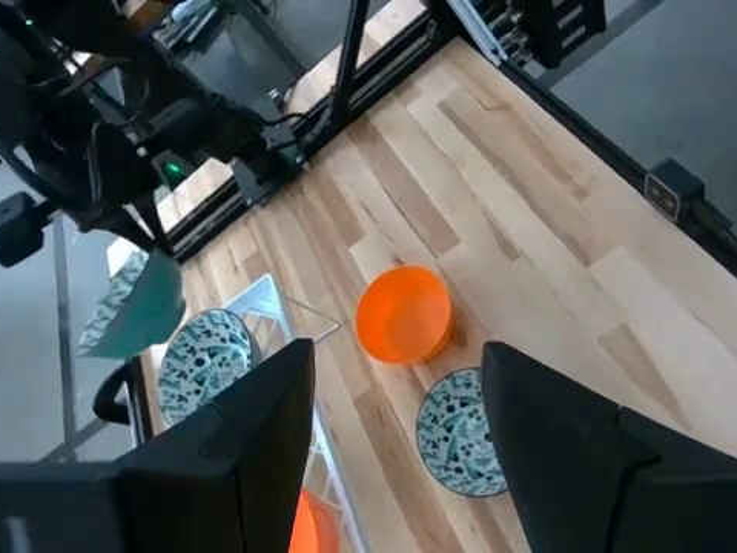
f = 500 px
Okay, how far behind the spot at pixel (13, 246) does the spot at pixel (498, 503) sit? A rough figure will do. 15 cm.
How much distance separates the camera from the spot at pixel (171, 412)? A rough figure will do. 47 cm.
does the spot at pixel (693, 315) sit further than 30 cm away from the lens Yes.
